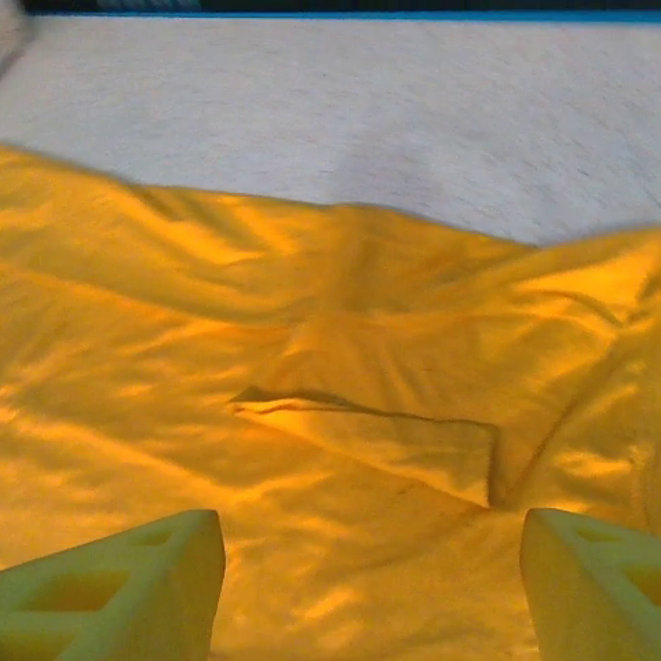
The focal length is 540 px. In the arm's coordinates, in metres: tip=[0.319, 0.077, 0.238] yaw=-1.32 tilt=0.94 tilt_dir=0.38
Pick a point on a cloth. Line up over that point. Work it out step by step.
Cloth: at (368, 382)
Spot straight below the gripper: (444, 583)
Offset right in the picture ≈ -0.040 m
Offset up in the picture ≈ 0.119 m
Picture right, in the arm's axes = (cos(yaw), sin(yaw)) = (cos(-1.32), sin(-1.32)) = (0.248, -0.969)
Picture up, in the arm's axes = (-sin(yaw), cos(yaw)) = (0.969, 0.248)
Move = offset right × picture right + offset up × picture up = -0.040 × (0.248, -0.969) + 0.119 × (0.969, 0.248) = (0.105, 0.068) m
Goal = tip + move = (0.319, 0.077) + (0.105, 0.068) = (0.424, 0.145) m
Distance to move = √(0.105² + 0.068²) = 0.125 m
Lined up to begin with (within 0.02 m)? 0.125 ≥ 0.02, so no
